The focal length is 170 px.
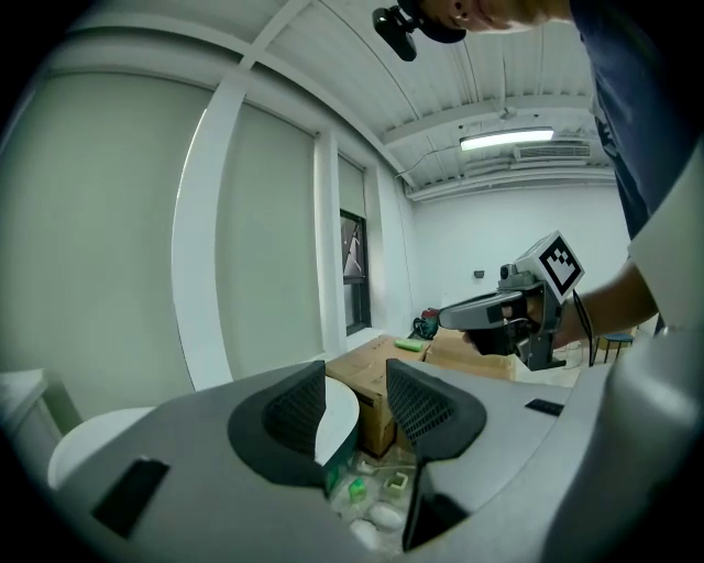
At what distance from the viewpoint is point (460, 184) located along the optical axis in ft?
7.011

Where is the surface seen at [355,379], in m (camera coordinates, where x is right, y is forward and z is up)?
(0.013, 0.807, -0.519)

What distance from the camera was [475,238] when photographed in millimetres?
2427

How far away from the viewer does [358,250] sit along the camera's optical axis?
6.658ft

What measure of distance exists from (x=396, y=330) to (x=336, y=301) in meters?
1.274

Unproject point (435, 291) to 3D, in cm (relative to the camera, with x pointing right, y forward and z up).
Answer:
(148.8, 285.1, -17.7)

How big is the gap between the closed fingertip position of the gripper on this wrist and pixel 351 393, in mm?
813

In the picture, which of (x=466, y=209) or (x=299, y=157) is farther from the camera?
(x=466, y=209)

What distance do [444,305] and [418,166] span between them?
2.298m

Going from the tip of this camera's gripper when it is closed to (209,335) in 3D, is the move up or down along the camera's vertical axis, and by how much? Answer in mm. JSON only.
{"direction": "down", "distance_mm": 202}

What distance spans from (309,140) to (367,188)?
909 millimetres

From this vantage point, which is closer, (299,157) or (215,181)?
(215,181)

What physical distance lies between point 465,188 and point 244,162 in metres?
3.014

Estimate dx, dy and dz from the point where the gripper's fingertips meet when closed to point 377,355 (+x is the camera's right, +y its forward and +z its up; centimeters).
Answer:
(15.9, 96.4, -45.0)

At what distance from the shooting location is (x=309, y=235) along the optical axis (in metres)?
1.290

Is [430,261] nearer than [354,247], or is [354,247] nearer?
[354,247]

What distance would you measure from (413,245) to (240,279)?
8.643 ft

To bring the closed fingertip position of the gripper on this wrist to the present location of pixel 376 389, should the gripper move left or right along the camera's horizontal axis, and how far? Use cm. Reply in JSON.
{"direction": "right", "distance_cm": 10.3}

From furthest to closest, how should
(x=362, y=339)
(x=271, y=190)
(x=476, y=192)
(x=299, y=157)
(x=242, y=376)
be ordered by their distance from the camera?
(x=476, y=192) > (x=362, y=339) > (x=299, y=157) > (x=271, y=190) > (x=242, y=376)

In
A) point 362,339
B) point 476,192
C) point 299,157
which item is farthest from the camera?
point 476,192

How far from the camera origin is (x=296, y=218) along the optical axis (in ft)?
3.887

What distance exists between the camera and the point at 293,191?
1147mm

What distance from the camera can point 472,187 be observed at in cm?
214.7

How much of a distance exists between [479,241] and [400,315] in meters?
1.872

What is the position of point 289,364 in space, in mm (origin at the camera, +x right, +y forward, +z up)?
(-478, 1132, -621)

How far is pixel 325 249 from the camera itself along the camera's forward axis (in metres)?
1.292

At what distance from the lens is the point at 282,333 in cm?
109.5
